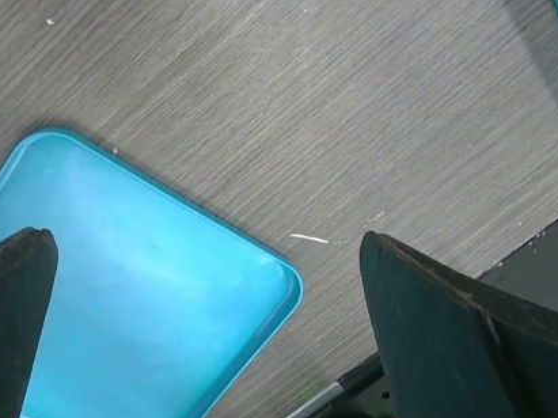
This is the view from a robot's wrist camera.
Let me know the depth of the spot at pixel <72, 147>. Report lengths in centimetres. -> About 26.9cm.
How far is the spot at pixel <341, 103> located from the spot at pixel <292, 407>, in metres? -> About 0.211m.
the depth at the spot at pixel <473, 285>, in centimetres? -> About 10.7cm.
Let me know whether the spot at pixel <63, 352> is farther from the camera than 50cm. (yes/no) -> No.
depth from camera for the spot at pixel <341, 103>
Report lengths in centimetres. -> About 29.3cm.
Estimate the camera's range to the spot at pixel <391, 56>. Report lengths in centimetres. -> About 28.9cm.
